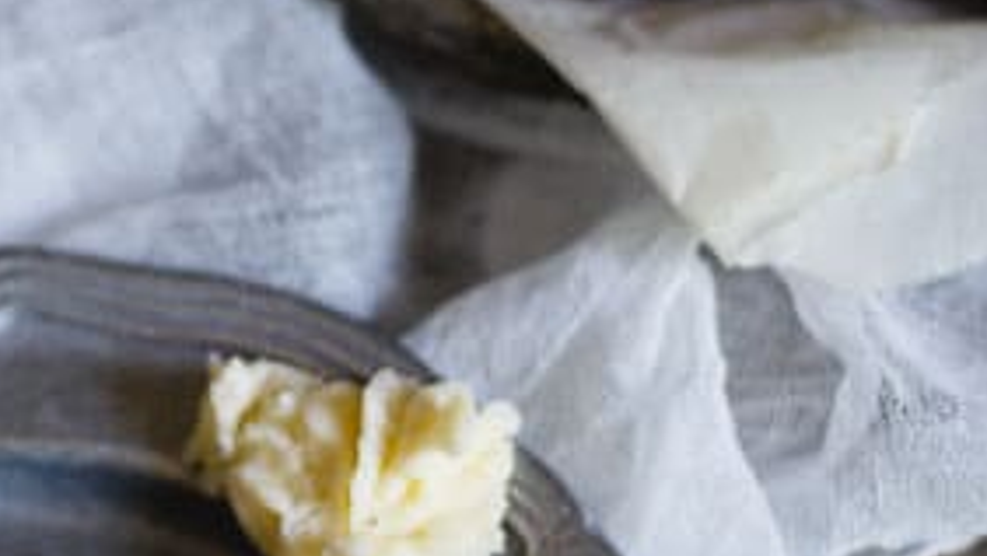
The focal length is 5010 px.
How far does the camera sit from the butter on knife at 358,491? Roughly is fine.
62 centimeters.
